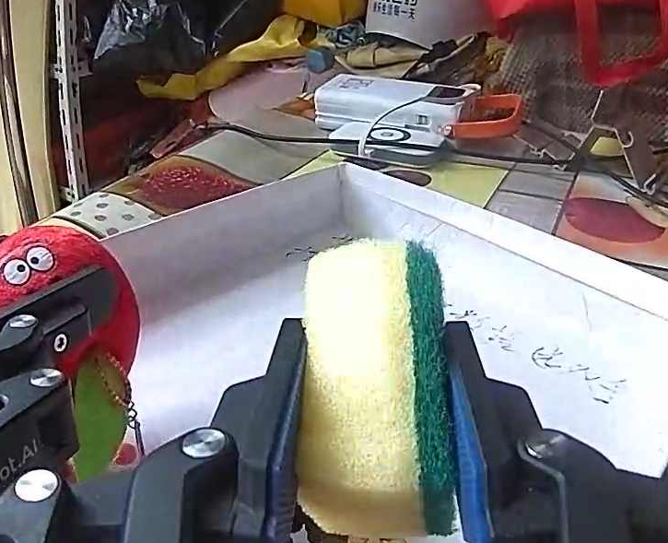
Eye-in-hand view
Query: Find which of the point at x=470, y=64 and the point at x=237, y=7 lies farther from the camera.
Result: The point at x=237, y=7.
Query: camera to the point at x=591, y=472 distance pls
Result: ~72 millimeters.
Query: Checking: how far is the point at x=473, y=56 from my camera right now?
Result: ~733 millimeters.
Query: In the actual world, the point at x=237, y=7 is how far from the point at x=473, y=56?
Result: ~398 millimeters.
Query: Let me know the depth of the point at x=566, y=115.
Result: ~628 millimeters.
Query: How far away from the viewer does the point at x=658, y=84 sit?
Result: ~552 millimeters.
Query: How far off is the point at x=509, y=499 from whoever took this picture?
Result: ~74 millimeters.
